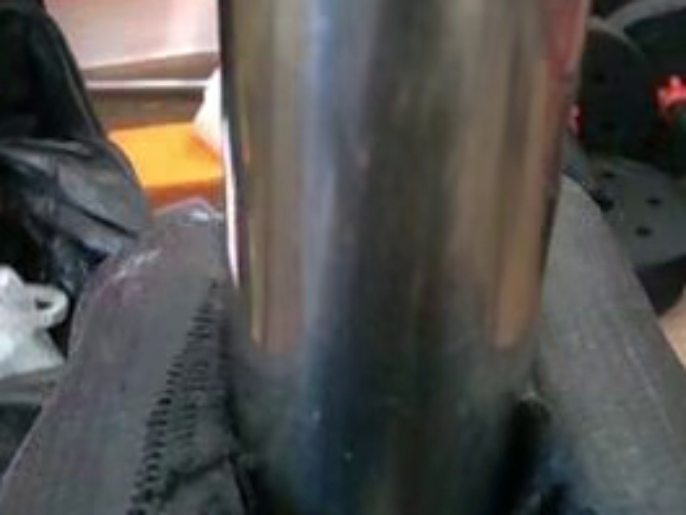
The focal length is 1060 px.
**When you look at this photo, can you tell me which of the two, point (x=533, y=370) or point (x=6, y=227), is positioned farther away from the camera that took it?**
point (x=6, y=227)

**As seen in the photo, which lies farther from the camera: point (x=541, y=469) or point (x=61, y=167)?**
point (x=61, y=167)

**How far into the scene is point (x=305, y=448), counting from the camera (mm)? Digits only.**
63

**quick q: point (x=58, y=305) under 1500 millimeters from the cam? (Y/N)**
Y

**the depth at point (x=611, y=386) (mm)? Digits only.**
69

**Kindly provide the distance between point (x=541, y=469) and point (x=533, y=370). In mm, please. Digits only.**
6

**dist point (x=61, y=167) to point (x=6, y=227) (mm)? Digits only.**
58

